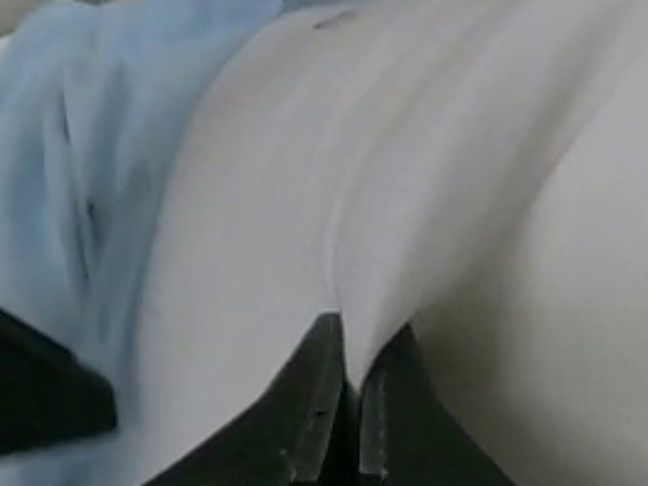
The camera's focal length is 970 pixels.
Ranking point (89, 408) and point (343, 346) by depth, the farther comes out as point (89, 408).
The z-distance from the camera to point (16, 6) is 77.2 centimetres.
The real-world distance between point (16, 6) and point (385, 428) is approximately 74.6 centimetres.
